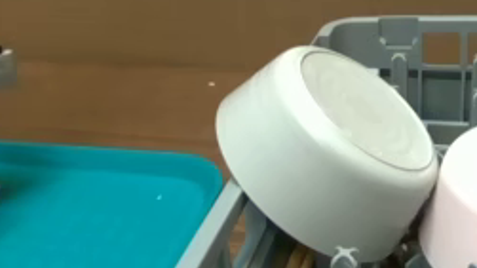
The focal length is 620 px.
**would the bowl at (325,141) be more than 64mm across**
Yes.

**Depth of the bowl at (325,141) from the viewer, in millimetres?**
267

